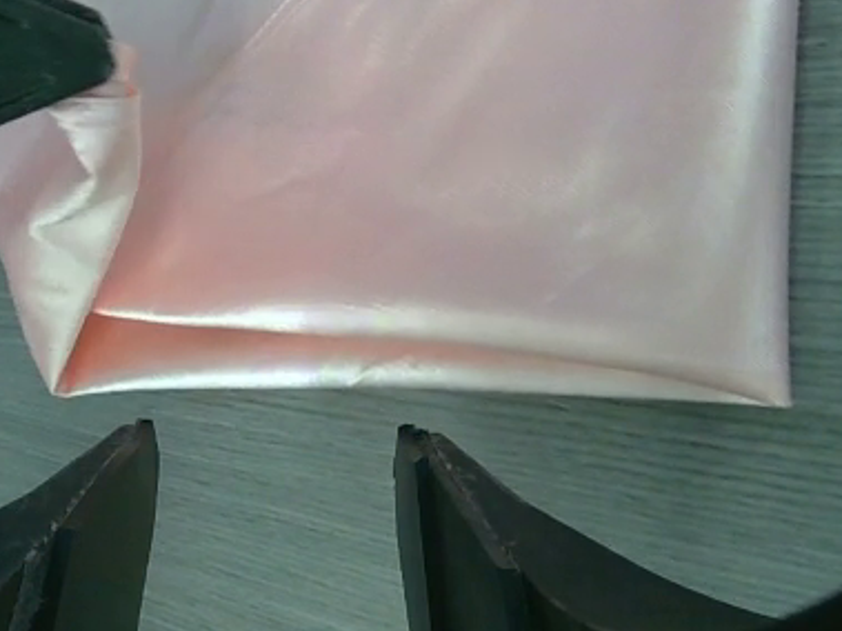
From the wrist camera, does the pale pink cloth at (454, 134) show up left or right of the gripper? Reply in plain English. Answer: Pretty sure it's right.
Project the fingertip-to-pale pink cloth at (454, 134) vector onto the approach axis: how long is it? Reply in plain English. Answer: 119 millimetres ahead.
